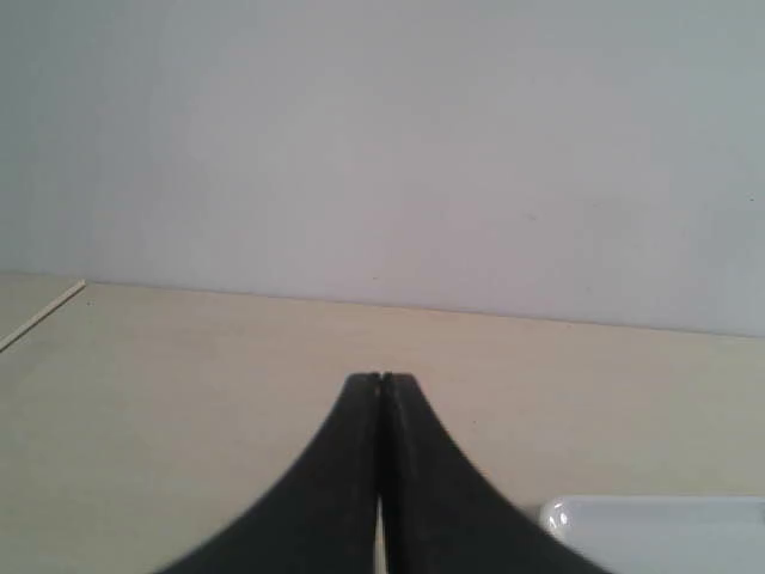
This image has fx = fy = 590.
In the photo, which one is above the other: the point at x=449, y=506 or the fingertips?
the fingertips
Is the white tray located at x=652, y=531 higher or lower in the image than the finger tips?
lower
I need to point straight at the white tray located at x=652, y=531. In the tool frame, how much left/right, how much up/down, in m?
right by 0.188 m, then down by 0.251 m
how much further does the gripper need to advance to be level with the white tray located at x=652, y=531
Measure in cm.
about 22.2 cm
